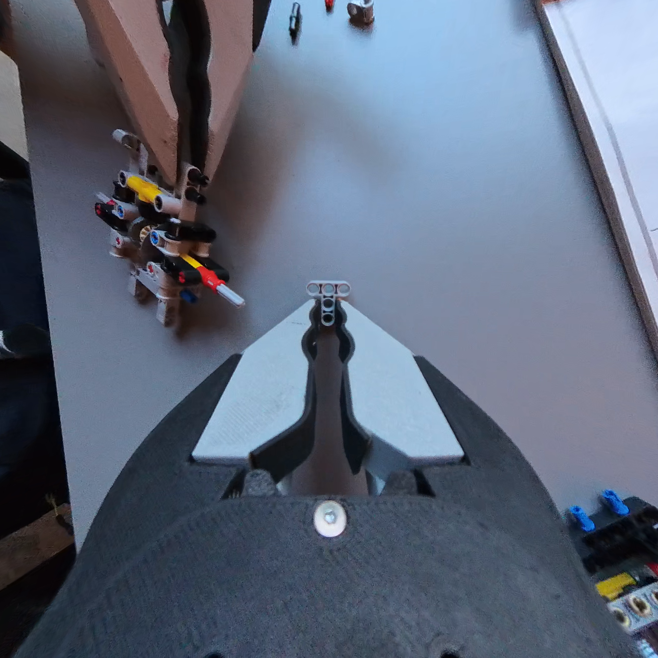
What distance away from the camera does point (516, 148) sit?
0.468 feet

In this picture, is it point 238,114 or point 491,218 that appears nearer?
point 491,218

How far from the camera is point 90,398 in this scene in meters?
0.180

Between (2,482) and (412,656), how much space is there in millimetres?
385

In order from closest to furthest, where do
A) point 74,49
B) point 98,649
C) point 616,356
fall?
point 98,649
point 616,356
point 74,49

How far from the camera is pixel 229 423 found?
72 millimetres

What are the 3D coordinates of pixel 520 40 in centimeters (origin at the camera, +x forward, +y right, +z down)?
(14.4, 10.0, -15.0)

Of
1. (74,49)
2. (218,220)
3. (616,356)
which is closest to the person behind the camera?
(616,356)

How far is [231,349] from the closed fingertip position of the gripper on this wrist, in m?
0.065

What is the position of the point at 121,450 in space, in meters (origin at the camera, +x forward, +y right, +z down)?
(0.174, -0.131, 0.076)

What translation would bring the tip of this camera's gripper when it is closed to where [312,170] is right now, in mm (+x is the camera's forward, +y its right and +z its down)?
(8, -9, -78)

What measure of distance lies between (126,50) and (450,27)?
0.533ft

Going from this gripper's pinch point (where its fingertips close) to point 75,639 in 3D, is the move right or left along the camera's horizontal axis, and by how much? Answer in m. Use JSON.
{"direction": "left", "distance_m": 0.034}

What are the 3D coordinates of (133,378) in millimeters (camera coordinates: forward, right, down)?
(175, -124, 31)

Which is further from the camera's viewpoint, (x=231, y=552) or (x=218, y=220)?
(x=218, y=220)

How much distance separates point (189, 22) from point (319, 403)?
18.1cm

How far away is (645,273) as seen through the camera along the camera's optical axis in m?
0.126

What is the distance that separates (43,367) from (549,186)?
0.386 metres

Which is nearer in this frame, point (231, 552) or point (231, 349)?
point (231, 552)

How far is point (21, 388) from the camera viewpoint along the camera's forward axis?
226mm

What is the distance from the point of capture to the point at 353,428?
0.236 feet

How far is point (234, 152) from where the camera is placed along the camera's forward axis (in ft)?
0.558

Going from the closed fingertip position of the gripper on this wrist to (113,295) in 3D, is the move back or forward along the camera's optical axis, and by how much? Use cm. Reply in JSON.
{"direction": "forward", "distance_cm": 2.8}

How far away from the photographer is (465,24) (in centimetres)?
14.9

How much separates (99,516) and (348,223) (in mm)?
151

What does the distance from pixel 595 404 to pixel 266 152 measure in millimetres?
221

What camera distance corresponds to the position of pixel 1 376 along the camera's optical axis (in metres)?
0.215
